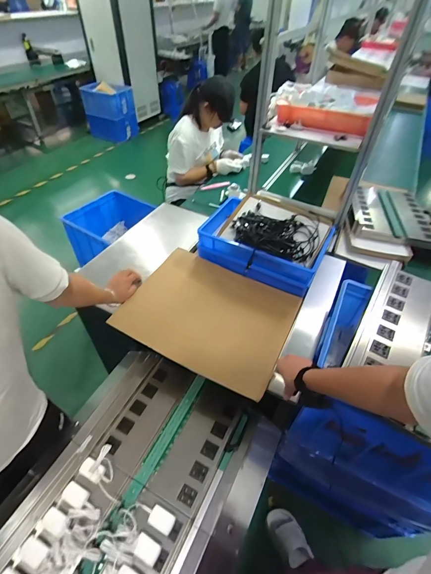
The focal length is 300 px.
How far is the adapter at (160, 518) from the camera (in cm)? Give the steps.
Edge pixels: (150, 512), (172, 528)
Physical size ≈ 6.7 cm
Apparent size = √((172 − 150)² + (528 − 512)²) = 27 px
Depth = focal length × physical size ÷ apparent size = 300 × 6.7 ÷ 27 = 74.4 cm
